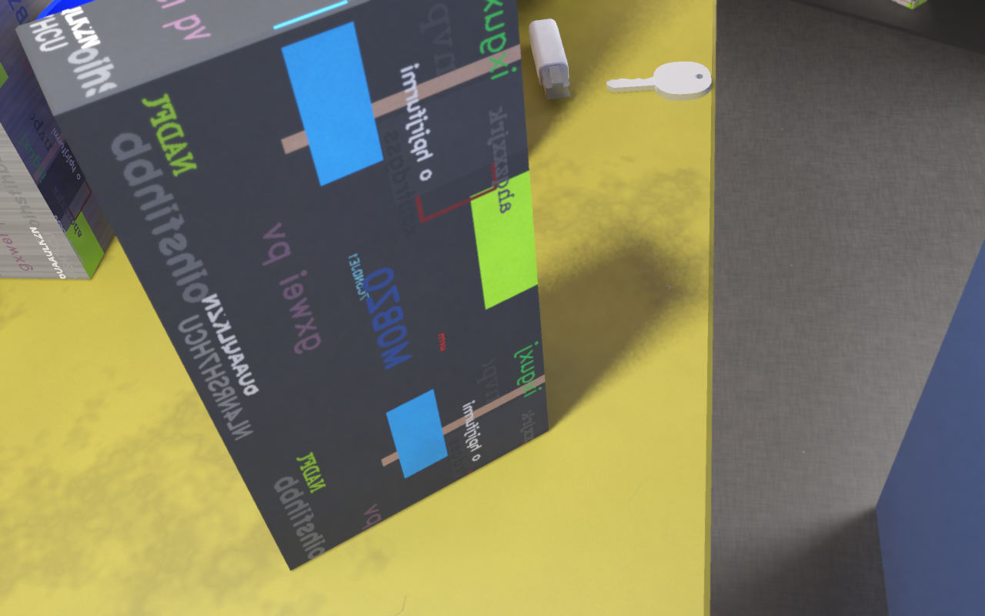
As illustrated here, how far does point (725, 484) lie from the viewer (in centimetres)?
115.0

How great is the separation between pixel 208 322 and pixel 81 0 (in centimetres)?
21.3

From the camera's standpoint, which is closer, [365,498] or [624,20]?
[365,498]

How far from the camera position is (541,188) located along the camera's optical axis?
41.7 cm

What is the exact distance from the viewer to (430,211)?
0.768 ft

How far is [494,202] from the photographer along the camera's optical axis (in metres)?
0.244

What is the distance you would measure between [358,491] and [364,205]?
108mm

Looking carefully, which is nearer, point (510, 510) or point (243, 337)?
point (243, 337)

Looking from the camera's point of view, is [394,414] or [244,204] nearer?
[244,204]

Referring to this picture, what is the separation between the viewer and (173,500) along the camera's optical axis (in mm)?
323

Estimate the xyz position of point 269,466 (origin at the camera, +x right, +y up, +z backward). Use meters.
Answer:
(-0.062, -0.044, -0.263)

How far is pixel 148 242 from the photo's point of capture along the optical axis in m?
0.198

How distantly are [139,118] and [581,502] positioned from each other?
19.0 centimetres

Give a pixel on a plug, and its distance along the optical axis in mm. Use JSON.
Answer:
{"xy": [549, 58], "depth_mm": 461}

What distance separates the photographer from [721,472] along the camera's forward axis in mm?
1162

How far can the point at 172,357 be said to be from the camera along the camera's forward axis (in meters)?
0.368

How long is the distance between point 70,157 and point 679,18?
0.309 meters

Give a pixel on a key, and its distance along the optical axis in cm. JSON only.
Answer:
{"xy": [670, 82], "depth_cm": 45.6}

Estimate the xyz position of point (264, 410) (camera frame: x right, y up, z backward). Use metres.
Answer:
(-0.060, -0.027, -0.248)
